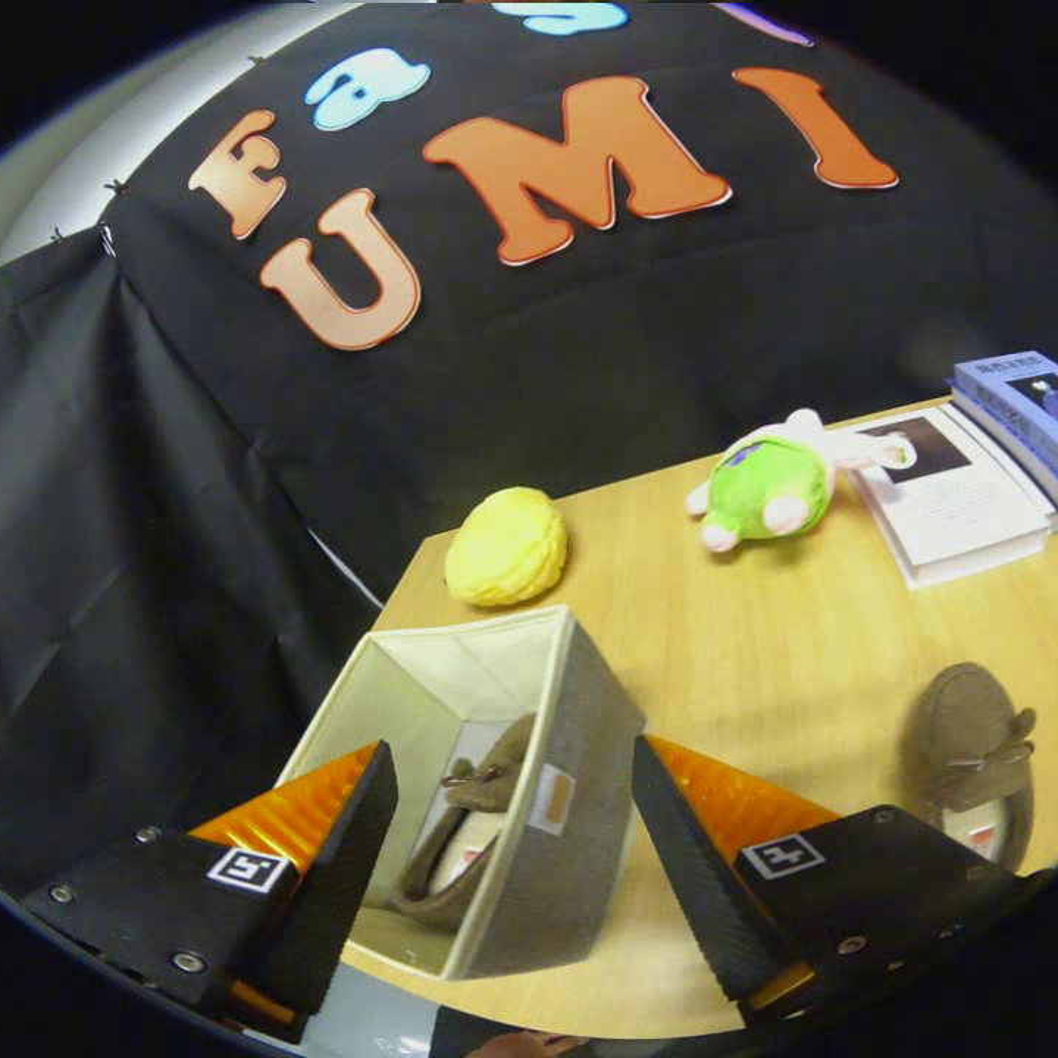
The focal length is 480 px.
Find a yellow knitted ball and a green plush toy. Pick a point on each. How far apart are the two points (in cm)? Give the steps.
Yellow knitted ball: at (504, 560), depth ≈ 53.8 cm
Green plush toy: at (766, 494), depth ≈ 37.7 cm
Offset in the image plane ≈ 24.0 cm
Depth offset = 53.8 - 37.7 = 16.1 cm
Distance = √(offset in the image plane² + depth offset²) = √(24.0² + 16.1²) = 28.9 cm
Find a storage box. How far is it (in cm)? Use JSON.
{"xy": [432, 685], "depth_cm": 39.4}
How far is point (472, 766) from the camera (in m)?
0.401
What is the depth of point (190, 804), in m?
0.656
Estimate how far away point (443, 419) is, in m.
0.784
